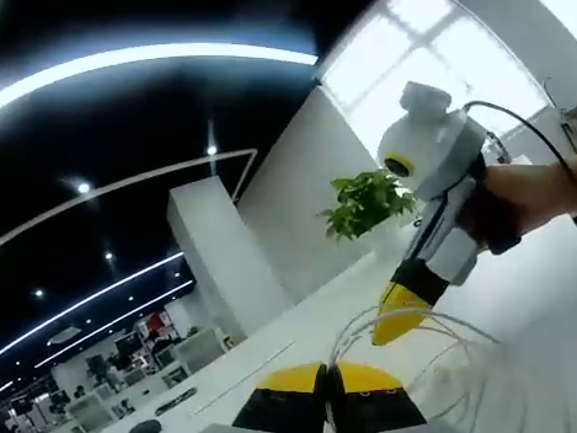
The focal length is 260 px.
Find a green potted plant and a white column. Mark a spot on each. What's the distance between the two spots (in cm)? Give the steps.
Green potted plant: at (368, 197), depth ≈ 91.7 cm
White column: at (242, 294), depth ≈ 275.5 cm
Offset in the image plane ≈ 128.0 cm
Depth offset = 275.5 − 91.7 = 183.8 cm
Straight-line distance = √(offset in the image plane² + depth offset²) = √(128.0² + 183.8²) = 224.0 cm
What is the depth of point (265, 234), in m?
4.13
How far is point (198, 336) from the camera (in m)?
1.95
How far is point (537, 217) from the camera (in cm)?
15.1
